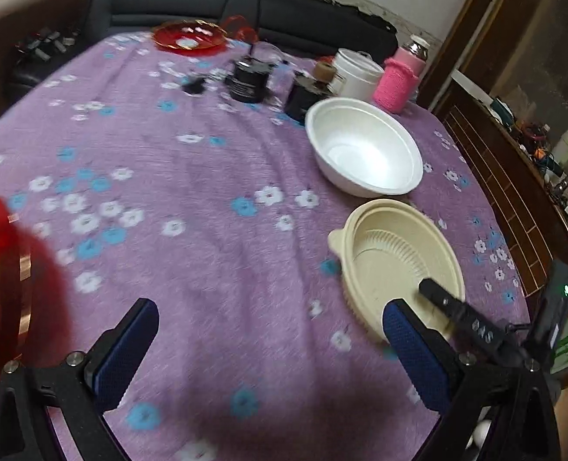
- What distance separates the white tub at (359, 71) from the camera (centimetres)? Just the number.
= 34.2
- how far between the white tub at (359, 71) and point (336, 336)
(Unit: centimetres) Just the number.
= 36.2
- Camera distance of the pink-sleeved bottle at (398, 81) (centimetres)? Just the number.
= 45.6
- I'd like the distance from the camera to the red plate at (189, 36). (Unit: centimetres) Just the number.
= 46.2
